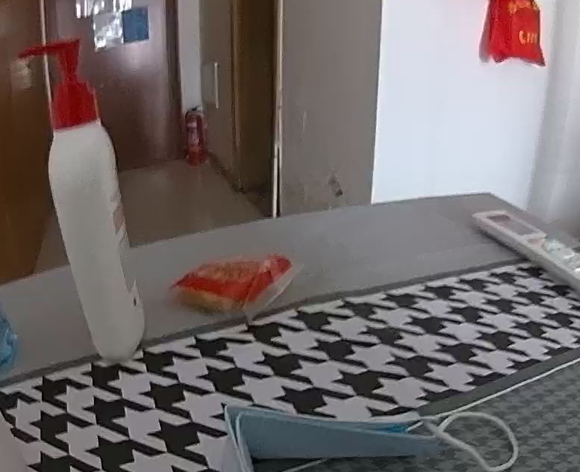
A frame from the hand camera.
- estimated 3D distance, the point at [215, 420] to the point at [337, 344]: 0.1 meters
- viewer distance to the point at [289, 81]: 1.9 meters
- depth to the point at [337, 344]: 0.3 meters
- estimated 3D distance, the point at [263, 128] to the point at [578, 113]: 1.7 meters
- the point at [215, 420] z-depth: 0.2 meters
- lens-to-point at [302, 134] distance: 1.8 meters
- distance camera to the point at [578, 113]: 1.6 meters
